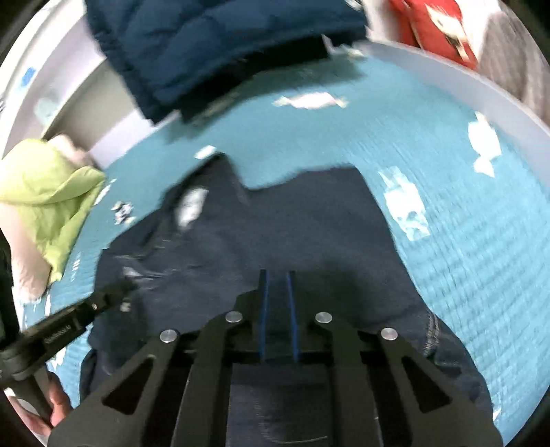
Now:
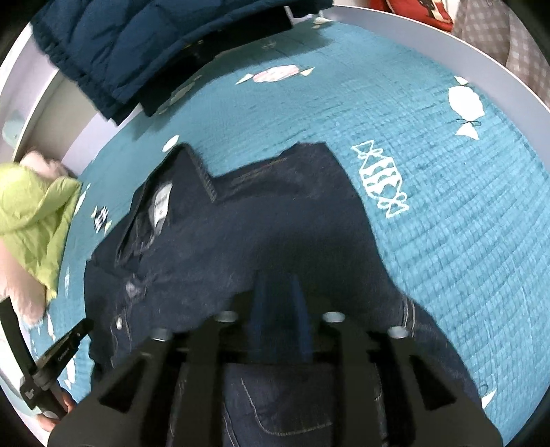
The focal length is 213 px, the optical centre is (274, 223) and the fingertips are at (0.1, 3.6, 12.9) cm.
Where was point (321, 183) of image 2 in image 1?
[349, 204]
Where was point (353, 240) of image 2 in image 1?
[379, 256]
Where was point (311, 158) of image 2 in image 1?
[341, 180]
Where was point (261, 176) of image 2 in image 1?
[292, 192]
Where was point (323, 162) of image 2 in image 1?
[353, 185]
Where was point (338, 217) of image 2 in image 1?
[366, 235]
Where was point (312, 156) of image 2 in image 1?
[342, 179]
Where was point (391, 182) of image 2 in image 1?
[415, 209]
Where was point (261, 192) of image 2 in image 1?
[291, 205]
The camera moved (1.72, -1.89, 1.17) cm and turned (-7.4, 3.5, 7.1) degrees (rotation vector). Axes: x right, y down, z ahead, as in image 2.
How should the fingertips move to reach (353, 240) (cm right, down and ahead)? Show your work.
Same point in image 1: (379, 256)
Lens distortion: small
Without the rotation = (379, 256) rotated by (7.4, -3.5, -7.1) degrees = (364, 216)
Disparity in y = 216 - 240 = -24 px
Pixels from centre = 216 - 223 = -7 px
Depth = (focal length · move down - pixels from centre · move ahead) / disparity = (213 · (-1.89) - (-7) · 1.17) / (-24) = (-402.57 - (-8.19)) / (-24) = -394.38 / (-24) = 16.4 cm
Right of the camera ≈ 6.5 cm
Down from the camera ≈ 1.4 cm
Offset = (right, down, depth) - fingertips = (6.5, 1.4, 16.4) - (0.1, 3.6, 12.9) = (6.4, -2.2, 3.5) cm
Between the fingers? no
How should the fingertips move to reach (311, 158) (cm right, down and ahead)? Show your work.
Same point in image 1: (341, 180)
Lens distortion: small
Without the rotation = (341, 180) rotated by (7.4, -3.5, -7.1) degrees = (322, 144)
Disparity in y = 144 - 158 = -14 px
Pixels from centre = 144 - 223 = -79 px
Depth = (focal length · move down - pixels from centre · move ahead) / disparity = (213 · (-1.89) - (-79) · 1.17) / (-14) = (-402.57 - (-92.43)) / (-14) = -310.14 / (-14) = 22.2 cm
Right of the camera ≈ 4.0 cm
Down from the camera ≈ -7.1 cm
Offset = (right, down, depth) - fingertips = (4.0, -7.1, 22.2) - (0.1, 3.6, 12.9) = (3.9, -10.7, 9.3) cm
Between the fingers? no
